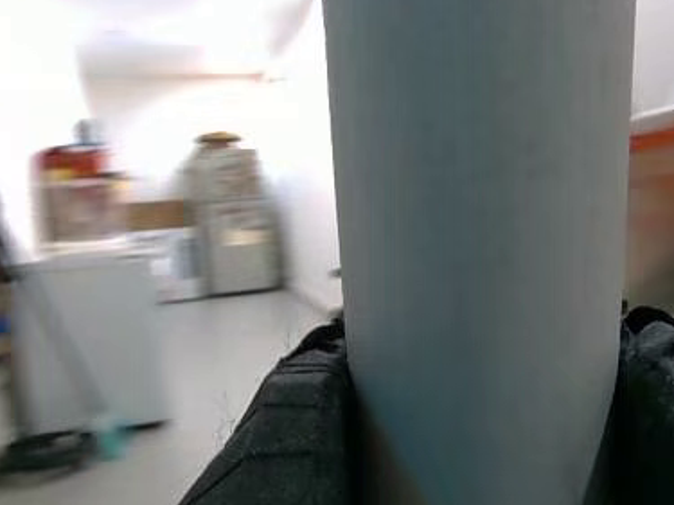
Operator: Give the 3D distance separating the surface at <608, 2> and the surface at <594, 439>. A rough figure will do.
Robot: 0.05 meters
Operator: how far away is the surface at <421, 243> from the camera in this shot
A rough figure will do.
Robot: 0.07 meters
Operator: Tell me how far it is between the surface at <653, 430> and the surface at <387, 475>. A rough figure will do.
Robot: 0.03 meters
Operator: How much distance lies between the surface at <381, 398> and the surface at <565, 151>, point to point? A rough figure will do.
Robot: 0.03 meters
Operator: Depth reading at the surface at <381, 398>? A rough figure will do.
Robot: 0.08 meters
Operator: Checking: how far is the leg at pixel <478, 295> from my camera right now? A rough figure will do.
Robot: 0.07 meters
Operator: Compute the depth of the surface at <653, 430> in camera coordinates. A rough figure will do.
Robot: 0.07 meters
